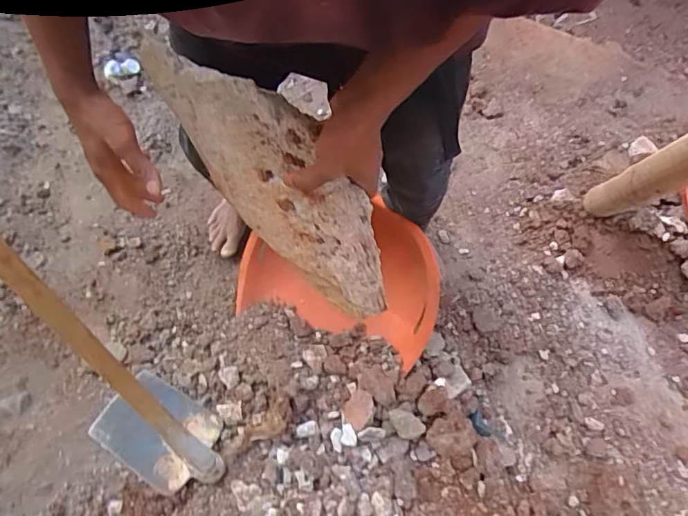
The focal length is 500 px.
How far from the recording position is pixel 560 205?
1247 mm

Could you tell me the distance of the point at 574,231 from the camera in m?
1.22

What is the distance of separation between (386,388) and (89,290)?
2.401 feet

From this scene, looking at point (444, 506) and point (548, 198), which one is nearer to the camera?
point (444, 506)

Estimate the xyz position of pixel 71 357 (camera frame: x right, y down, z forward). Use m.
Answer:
(-0.615, 0.226, 1.137)

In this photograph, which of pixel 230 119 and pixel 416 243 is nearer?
pixel 230 119

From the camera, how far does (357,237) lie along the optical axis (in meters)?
0.57

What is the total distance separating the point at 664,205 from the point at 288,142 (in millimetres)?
1011

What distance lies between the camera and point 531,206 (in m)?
1.27

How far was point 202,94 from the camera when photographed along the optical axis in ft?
1.71

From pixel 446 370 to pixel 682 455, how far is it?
0.53 metres

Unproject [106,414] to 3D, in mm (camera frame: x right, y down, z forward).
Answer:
(-475, 314, 1010)

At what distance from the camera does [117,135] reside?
530 millimetres

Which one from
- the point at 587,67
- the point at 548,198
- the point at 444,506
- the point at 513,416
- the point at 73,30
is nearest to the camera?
the point at 73,30

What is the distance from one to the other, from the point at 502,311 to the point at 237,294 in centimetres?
61.7

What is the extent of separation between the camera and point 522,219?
1.27 meters

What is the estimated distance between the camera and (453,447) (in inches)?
39.96

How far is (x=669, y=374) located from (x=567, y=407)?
0.27 meters

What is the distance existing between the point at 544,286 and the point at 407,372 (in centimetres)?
40.0

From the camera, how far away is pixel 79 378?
3.582 ft

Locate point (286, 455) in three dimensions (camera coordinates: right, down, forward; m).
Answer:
(-0.114, 0.393, 1.001)

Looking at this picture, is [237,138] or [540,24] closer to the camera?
[237,138]

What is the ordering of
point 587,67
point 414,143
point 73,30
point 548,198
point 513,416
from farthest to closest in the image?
point 587,67 > point 548,198 > point 513,416 > point 414,143 > point 73,30
